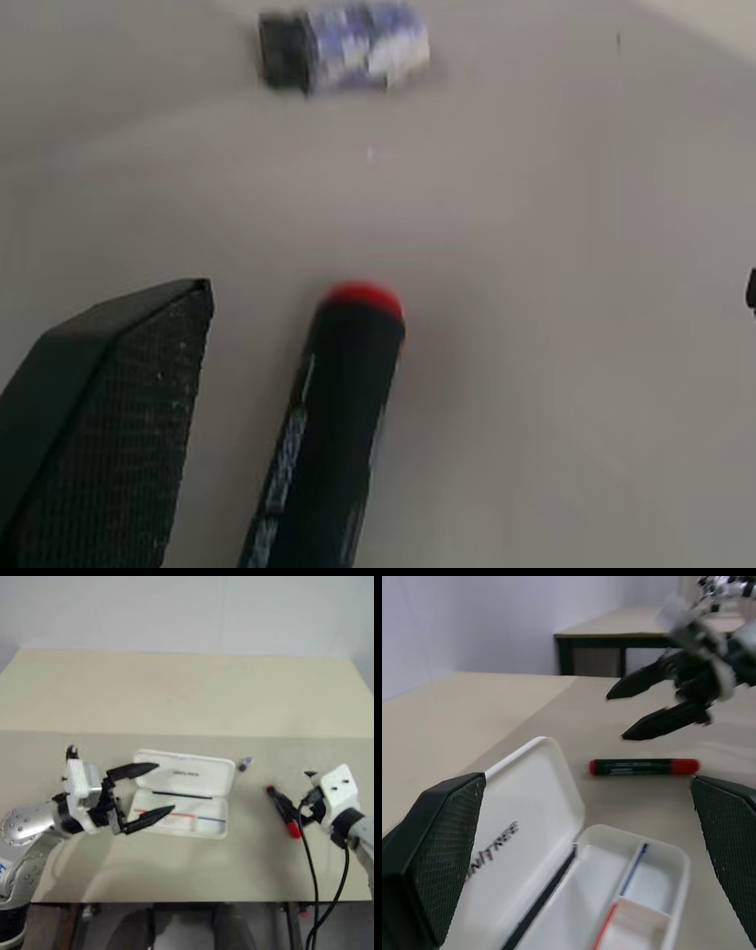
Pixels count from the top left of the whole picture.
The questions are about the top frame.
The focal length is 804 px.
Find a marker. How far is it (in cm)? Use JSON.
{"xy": [299, 512], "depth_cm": 13.3}
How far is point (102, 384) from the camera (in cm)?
6.9
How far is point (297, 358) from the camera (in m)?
0.162
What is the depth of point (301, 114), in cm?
19.7
